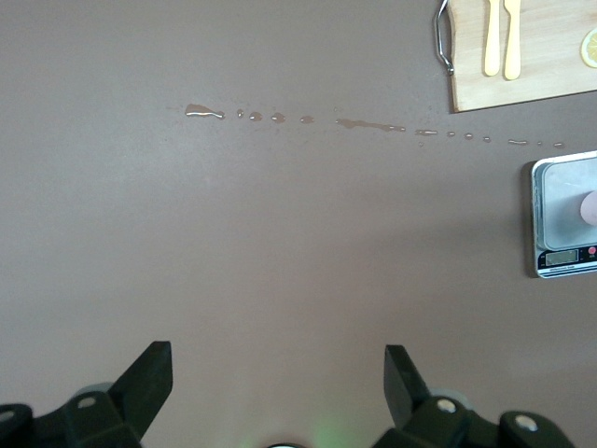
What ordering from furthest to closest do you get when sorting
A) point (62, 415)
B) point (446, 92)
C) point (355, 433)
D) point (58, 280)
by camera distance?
point (355, 433) → point (58, 280) → point (446, 92) → point (62, 415)

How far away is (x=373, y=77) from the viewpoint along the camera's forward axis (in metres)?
0.573

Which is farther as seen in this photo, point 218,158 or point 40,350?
point 40,350

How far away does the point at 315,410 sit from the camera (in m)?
0.683

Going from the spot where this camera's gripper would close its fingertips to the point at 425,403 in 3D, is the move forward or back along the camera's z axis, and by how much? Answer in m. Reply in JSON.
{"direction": "back", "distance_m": 0.053}

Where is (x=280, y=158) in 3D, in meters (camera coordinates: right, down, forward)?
(-0.035, -0.115, 0.597)

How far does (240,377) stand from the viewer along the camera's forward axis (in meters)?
0.670

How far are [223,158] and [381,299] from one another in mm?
367

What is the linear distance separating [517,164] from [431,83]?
0.653 feet

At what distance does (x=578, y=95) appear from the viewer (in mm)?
577

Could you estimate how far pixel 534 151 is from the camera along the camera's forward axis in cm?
59.5

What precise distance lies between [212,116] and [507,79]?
0.470 metres

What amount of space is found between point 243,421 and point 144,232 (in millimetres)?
401

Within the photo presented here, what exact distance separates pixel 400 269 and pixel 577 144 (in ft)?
1.166

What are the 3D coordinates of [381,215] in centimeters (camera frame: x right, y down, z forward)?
(13.7, -2.2, 61.5)

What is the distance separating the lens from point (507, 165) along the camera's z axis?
0.599 m

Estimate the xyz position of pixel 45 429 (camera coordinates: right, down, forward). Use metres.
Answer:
(-0.073, 0.057, 0.102)

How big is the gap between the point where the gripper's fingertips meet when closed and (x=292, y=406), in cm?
58.6

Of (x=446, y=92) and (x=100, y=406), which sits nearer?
(x=100, y=406)

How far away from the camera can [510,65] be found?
552 mm

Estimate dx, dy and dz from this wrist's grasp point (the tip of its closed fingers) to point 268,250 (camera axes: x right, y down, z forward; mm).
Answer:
(-47, -23, 462)

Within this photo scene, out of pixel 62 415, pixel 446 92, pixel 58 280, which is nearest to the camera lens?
pixel 62 415

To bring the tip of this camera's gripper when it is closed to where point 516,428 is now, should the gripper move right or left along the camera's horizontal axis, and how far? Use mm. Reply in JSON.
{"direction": "right", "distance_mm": 67}

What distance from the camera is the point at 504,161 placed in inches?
23.53

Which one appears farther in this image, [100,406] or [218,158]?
[218,158]

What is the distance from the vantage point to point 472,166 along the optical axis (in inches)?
23.62

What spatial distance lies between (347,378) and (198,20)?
66.1 centimetres
